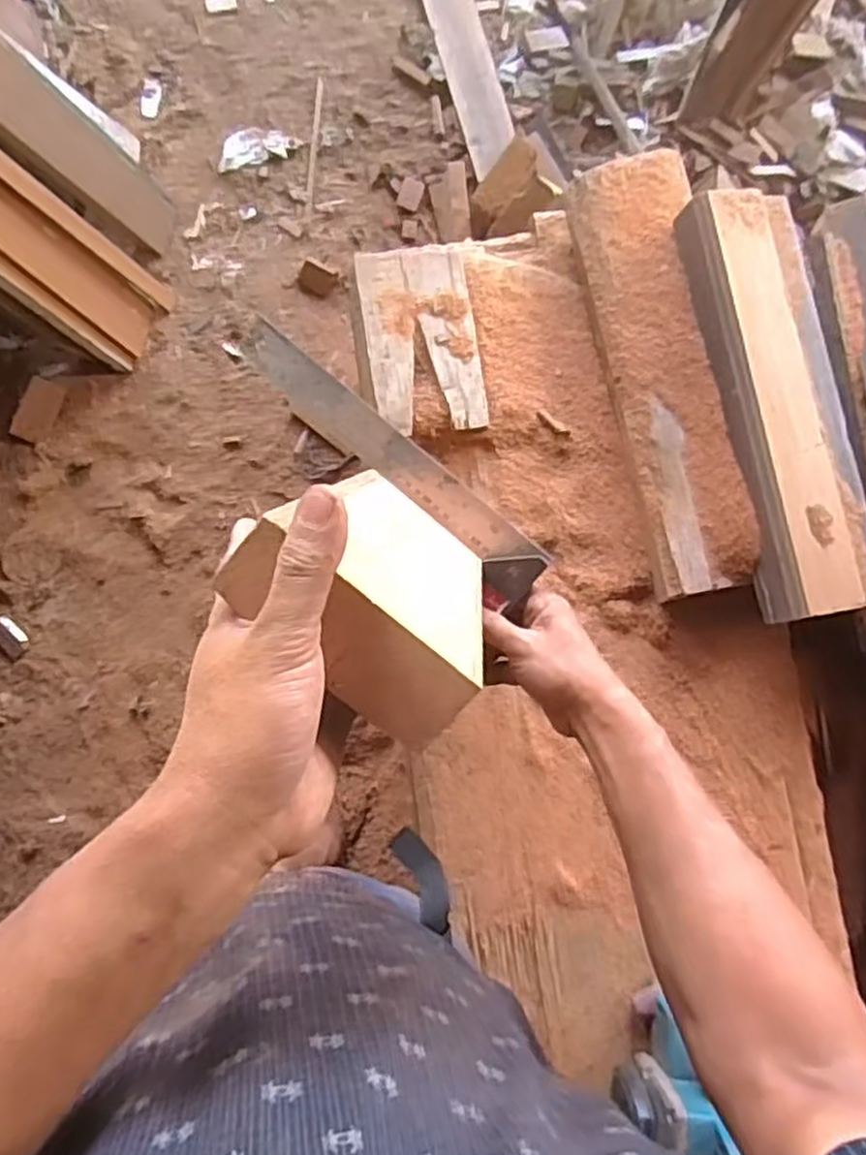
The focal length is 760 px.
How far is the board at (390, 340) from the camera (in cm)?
81.2
